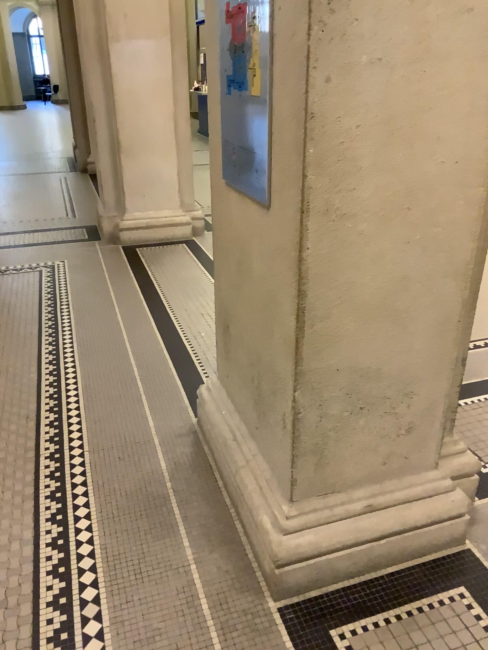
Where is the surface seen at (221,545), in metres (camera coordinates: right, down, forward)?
(-0.08, 0.80, 1.90)

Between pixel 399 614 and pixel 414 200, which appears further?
pixel 399 614

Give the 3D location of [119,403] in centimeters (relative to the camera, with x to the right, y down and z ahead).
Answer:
(-62, 43, 272)

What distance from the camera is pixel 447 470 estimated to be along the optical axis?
193 cm

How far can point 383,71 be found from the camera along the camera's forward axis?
1232 millimetres

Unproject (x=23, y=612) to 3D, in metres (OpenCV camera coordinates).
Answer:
(-0.68, 0.91, 1.68)

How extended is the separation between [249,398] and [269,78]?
1.09 meters

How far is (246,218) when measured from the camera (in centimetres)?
171

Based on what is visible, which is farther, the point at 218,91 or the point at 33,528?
the point at 33,528

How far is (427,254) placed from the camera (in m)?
1.48

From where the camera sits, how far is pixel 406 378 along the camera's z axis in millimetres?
1647

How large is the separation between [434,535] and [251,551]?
2.05ft

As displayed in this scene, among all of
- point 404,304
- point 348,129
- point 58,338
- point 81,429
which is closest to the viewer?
point 348,129

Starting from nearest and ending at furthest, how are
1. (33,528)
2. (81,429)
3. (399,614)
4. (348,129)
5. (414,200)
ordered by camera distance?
(348,129) → (414,200) → (399,614) → (33,528) → (81,429)

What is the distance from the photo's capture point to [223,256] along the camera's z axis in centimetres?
209

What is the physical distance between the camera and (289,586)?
173cm

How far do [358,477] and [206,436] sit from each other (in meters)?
0.87

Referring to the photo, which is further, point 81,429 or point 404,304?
point 81,429

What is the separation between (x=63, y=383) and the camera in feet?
9.47

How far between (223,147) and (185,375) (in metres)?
1.44

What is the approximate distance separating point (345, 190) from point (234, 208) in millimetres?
593

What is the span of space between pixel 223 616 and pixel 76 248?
12.9 ft

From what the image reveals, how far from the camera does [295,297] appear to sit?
146 centimetres
